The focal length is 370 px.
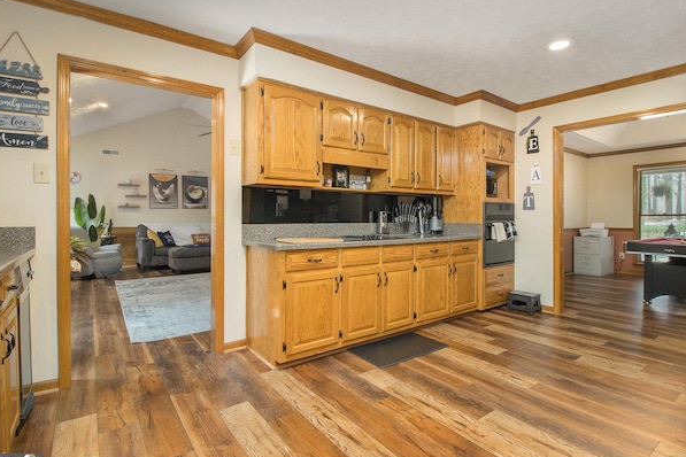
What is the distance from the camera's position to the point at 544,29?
8.93 feet

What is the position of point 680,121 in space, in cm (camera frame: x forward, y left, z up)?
(603, -536, 170)

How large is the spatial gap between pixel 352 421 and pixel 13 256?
1881 millimetres

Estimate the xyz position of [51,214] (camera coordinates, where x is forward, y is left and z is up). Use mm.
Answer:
(2280, 1802, 88)

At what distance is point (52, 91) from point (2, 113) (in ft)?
0.94

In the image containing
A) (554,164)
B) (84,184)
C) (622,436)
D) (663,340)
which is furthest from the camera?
(84,184)

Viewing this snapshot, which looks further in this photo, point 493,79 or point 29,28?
point 493,79

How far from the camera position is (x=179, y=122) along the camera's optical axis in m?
8.47

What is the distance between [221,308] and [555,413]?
7.63 feet

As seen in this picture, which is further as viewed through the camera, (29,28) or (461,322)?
(461,322)

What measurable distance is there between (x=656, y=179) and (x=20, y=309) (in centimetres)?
912

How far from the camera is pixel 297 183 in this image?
9.83 feet

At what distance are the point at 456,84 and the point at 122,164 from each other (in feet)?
22.9

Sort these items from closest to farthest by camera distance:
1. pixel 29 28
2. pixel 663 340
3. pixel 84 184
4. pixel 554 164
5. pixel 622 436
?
pixel 622 436 → pixel 29 28 → pixel 663 340 → pixel 554 164 → pixel 84 184

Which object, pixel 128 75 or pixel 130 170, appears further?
pixel 130 170

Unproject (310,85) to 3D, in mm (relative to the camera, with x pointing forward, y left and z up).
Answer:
(3021, 261, 1153)

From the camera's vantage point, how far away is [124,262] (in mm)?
7702

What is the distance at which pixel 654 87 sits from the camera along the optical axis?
3.57 m

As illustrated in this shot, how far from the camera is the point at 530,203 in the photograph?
4426 millimetres

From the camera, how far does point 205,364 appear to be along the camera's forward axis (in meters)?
2.69

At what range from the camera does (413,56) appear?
3171mm

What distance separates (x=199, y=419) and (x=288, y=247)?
114 centimetres

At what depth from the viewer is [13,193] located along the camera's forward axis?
7.15ft
